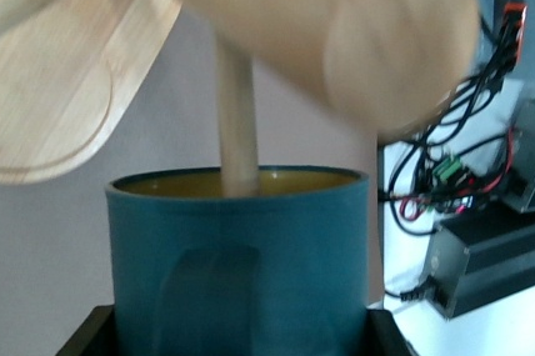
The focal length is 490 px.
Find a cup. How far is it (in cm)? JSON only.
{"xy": [239, 294], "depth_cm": 9.8}
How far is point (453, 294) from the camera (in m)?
0.579
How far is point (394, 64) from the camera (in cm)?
6.2
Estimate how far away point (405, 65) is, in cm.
6.3
